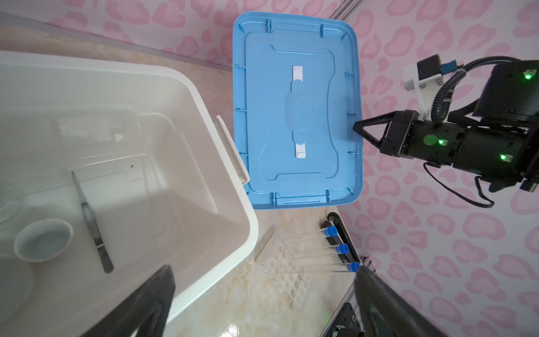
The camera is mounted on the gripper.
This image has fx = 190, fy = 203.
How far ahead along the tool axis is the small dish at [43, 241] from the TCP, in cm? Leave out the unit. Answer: 9.9
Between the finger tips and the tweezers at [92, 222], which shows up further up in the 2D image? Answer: the tweezers at [92, 222]
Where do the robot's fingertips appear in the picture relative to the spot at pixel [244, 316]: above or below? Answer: above
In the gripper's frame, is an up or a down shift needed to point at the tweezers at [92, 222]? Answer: down
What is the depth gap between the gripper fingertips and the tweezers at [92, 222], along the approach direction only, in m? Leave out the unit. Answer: 0.149
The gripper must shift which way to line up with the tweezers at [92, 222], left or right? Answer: left
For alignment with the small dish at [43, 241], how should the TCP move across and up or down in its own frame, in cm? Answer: 24.9 to the left / 7.9 down
